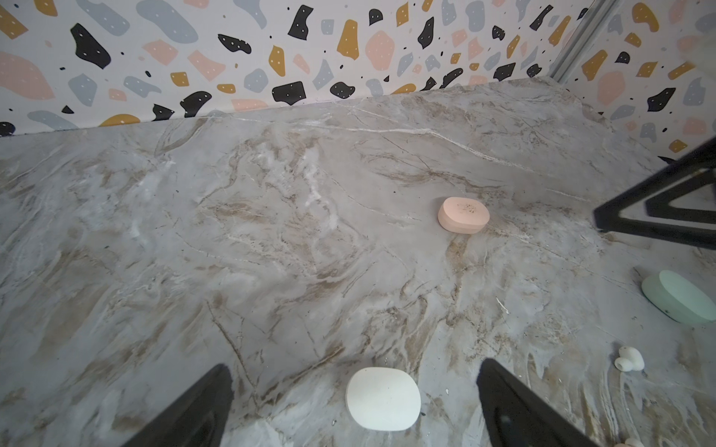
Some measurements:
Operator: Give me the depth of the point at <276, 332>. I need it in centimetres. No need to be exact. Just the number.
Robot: 24
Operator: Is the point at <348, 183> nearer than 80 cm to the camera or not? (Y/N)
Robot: Y.
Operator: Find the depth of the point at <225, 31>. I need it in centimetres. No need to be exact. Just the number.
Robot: 35
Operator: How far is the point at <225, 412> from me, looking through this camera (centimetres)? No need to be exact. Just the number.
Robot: 9
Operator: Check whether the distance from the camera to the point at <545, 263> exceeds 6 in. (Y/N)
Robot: Y.
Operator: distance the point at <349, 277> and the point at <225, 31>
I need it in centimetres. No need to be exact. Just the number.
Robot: 37
